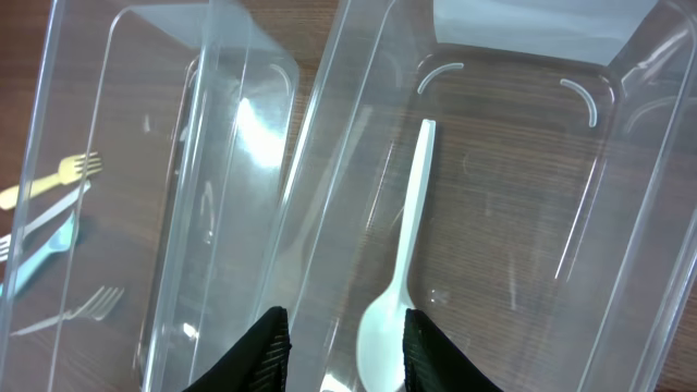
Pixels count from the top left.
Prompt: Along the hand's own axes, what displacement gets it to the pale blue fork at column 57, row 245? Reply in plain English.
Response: The TCP reaches the pale blue fork at column 57, row 245 after a tool-frame translation of 28.3 cm to the left, 11.6 cm down and 21.7 cm forward.

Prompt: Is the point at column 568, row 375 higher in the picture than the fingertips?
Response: No.

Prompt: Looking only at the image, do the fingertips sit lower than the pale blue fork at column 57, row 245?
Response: Yes.

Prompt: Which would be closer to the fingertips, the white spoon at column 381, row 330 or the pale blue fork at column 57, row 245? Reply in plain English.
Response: The fingertips lie closer to one of the white spoon at column 381, row 330 and the pale blue fork at column 57, row 245: the white spoon.

